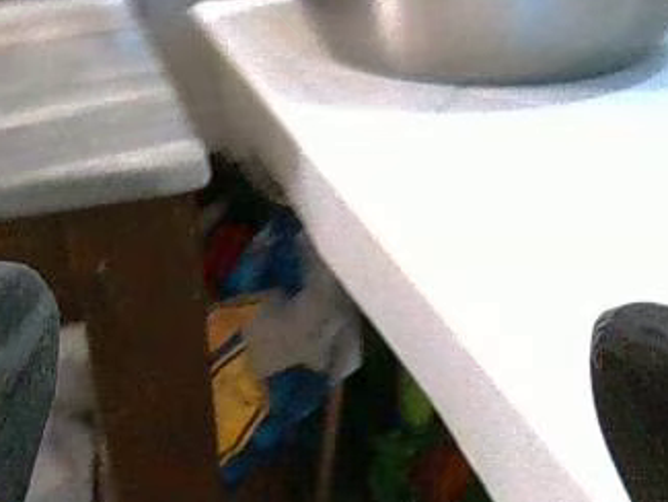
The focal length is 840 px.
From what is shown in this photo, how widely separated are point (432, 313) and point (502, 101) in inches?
6.93

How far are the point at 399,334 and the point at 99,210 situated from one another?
15.7 centimetres

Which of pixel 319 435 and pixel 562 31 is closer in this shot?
pixel 562 31

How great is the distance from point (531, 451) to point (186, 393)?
28.1 centimetres

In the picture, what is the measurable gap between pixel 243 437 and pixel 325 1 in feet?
1.581

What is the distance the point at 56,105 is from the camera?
0.402m

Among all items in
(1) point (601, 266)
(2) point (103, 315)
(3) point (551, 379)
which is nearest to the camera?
(3) point (551, 379)

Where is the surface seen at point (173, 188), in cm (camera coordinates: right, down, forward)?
(-7.1, -2.7, 36.6)

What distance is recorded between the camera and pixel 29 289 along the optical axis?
91 mm

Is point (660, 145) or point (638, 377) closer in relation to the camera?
point (638, 377)

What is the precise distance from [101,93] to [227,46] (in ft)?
0.357

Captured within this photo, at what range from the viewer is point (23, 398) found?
0.279 ft

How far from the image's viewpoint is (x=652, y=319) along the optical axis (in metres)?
0.095

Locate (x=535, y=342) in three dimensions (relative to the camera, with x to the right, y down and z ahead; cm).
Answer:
(5.4, 2.5, 23.1)

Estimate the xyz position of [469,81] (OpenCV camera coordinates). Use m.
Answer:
(0.069, -0.087, 0.438)

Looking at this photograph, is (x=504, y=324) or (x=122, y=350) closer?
(x=504, y=324)

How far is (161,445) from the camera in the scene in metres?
0.469

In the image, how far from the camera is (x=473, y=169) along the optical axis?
334 millimetres

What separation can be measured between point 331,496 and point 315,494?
0.031 metres

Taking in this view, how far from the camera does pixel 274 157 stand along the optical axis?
0.415 meters

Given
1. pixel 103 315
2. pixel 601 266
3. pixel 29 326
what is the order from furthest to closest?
pixel 103 315, pixel 601 266, pixel 29 326

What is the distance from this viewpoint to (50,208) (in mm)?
354

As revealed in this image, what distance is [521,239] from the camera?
0.926 ft
